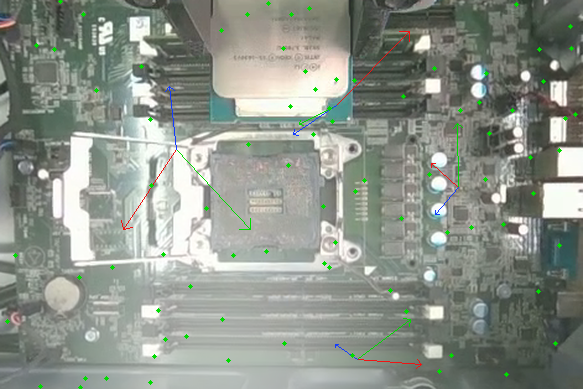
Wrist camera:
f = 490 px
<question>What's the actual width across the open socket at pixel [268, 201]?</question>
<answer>3.4 inches</answer>
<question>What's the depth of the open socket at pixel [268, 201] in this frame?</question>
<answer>10.4 inches</answer>
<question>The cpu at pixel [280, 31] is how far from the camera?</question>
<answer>6.0 inches</answer>
